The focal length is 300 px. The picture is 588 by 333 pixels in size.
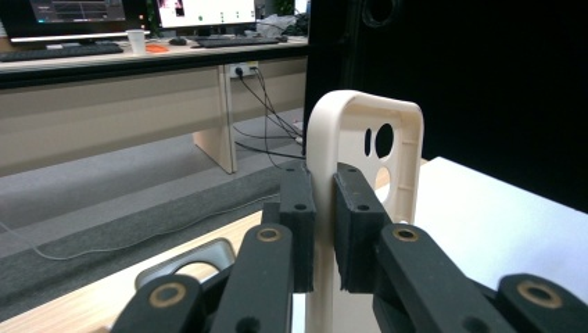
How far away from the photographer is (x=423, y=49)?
116.2cm

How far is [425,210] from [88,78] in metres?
0.94

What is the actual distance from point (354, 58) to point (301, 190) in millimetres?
1433

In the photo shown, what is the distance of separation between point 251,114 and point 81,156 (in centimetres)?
88.1

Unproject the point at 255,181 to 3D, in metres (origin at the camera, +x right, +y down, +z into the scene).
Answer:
(-0.231, 0.086, 1.831)

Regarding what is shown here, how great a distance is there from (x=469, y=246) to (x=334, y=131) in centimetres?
43.2

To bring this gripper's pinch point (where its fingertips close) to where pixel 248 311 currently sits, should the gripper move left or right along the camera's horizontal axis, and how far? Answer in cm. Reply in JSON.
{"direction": "left", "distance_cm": 1.7}

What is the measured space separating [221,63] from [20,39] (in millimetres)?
1048

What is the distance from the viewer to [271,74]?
5.677 ft

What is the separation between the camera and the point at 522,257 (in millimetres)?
419

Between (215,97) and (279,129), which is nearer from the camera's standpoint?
(215,97)

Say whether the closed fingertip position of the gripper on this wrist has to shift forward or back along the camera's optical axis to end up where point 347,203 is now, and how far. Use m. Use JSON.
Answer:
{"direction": "back", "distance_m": 0.031}

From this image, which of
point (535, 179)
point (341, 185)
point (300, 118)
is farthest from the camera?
point (300, 118)

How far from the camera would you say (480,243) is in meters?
0.44

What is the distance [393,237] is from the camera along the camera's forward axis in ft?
0.23

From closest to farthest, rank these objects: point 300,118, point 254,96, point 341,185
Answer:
point 341,185 → point 254,96 → point 300,118

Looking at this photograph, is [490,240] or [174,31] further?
[174,31]

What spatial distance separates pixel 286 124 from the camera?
210.7 cm

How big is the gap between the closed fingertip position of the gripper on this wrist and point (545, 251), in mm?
486

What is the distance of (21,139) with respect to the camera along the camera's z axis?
121.8 centimetres

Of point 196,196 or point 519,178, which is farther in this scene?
point 196,196

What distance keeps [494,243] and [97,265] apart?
1.43 meters

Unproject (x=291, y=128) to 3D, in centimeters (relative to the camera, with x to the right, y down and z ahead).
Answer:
(-1.4, -27.0, 211.8)

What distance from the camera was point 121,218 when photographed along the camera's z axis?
4.973 ft

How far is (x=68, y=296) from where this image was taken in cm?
38.0

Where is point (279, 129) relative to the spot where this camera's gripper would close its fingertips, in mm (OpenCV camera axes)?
(-122, -298, 2245)

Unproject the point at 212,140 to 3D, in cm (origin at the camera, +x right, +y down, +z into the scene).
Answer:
(-52.2, -16.8, 194.0)
